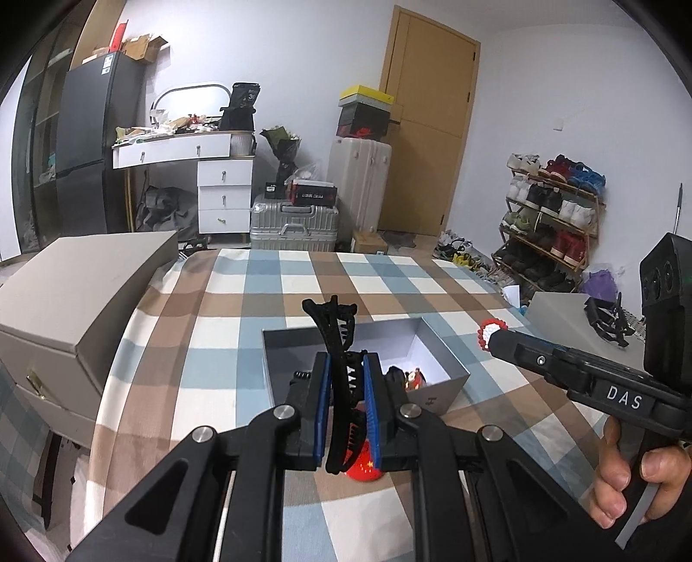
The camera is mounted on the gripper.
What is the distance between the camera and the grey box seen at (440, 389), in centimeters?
22.0 centimeters
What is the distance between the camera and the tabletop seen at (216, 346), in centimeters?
29.1 centimeters
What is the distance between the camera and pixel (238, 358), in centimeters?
28.4 centimeters
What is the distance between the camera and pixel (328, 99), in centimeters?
155.1 centimeters
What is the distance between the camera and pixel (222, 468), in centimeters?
6.2 centimeters
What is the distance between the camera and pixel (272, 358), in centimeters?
25.6 centimeters
